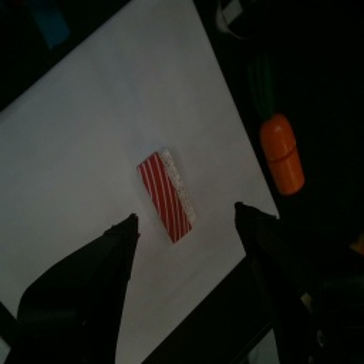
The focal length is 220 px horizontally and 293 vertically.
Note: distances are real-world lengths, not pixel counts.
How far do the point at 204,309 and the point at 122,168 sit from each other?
0.182 m

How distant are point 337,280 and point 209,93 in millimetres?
218

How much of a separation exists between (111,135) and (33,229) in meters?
0.121

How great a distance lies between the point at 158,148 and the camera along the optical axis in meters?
0.263

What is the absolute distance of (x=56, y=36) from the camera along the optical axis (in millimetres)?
227

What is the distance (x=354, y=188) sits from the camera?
0.322 m

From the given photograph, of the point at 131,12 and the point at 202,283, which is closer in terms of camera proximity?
the point at 131,12

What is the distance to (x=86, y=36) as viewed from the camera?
0.759 feet

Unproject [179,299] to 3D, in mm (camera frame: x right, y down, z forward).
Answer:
(-4, 117, 299)

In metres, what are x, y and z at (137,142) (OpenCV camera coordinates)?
(-0.052, -0.035, 0.257)

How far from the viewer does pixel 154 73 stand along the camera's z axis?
0.249m

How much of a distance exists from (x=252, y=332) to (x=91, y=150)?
0.962 ft

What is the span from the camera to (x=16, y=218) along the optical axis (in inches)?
9.74

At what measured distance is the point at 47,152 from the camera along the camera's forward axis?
9.55 inches

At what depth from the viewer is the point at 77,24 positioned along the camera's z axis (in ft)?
0.749

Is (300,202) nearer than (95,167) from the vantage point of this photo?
No
